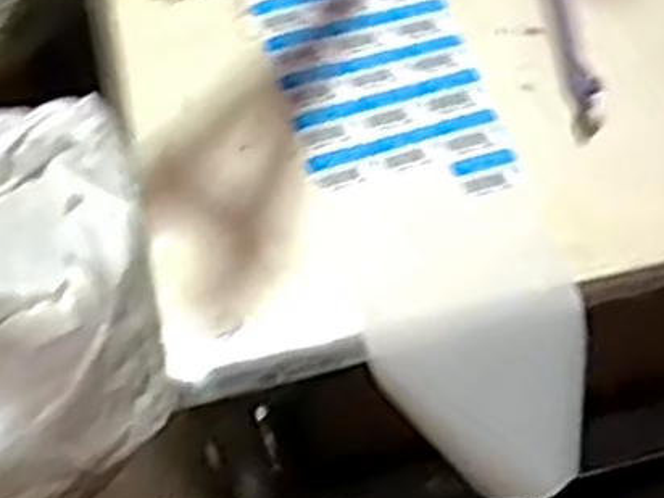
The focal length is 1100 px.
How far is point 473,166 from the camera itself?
0.575m

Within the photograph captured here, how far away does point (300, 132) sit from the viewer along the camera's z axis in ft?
1.917

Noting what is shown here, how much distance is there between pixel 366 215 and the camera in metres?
0.558

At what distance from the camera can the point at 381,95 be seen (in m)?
0.583

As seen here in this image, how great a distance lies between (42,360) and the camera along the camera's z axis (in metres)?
0.591

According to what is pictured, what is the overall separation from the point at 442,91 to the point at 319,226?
0.105 meters

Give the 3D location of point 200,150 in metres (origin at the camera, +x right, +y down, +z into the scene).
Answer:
(-0.069, -0.053, 0.588)

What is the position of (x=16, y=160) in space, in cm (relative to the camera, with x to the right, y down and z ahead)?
(-18.6, -5.4, 66.7)

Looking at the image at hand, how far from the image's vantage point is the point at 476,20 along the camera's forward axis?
2.028 feet

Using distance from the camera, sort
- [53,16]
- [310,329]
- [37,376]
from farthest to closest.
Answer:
1. [53,16]
2. [37,376]
3. [310,329]

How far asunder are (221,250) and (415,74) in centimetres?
14.2

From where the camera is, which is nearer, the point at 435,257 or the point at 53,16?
the point at 435,257

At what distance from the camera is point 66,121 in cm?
66.1

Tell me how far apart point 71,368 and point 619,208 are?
29.7cm

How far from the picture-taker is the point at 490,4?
61.9 cm

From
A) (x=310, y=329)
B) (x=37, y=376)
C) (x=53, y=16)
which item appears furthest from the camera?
(x=53, y=16)

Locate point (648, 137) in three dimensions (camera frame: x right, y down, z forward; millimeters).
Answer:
(174, -61, 589)

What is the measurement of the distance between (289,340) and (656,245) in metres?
0.193

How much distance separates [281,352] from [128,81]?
183 mm

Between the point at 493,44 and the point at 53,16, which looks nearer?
the point at 493,44

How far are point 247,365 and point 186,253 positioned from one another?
0.218 ft

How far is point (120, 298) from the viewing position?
594 millimetres
